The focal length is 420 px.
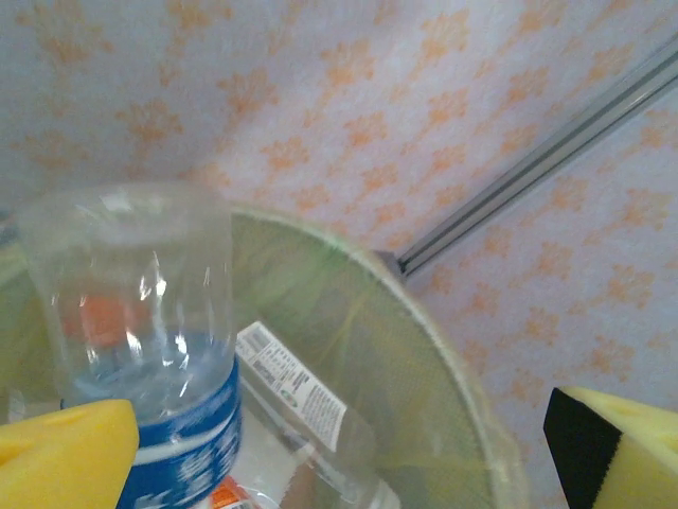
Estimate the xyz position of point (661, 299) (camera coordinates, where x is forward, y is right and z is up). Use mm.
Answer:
(479, 380, -51)

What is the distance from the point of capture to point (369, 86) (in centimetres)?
41.4

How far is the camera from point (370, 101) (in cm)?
43.1

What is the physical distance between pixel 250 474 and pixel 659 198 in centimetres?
53.8

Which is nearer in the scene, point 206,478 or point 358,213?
point 206,478

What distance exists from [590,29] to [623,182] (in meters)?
0.199

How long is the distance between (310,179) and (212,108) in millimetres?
161

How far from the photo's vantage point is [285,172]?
494 millimetres

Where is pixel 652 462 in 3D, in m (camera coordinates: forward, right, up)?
(0.062, 0.048, -0.031)

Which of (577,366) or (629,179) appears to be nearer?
(629,179)

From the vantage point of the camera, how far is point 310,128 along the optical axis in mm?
443

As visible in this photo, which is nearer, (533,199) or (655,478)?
(655,478)

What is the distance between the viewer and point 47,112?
347 millimetres

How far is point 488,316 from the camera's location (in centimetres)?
65.7

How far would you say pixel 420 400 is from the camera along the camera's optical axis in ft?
0.866

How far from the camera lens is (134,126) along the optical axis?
0.382 m

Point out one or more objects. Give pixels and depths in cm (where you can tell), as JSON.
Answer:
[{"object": "clear blue-labelled bottle", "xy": [159, 350]}, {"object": "bin", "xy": [424, 318], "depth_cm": 26.1}]

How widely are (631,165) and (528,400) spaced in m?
0.343
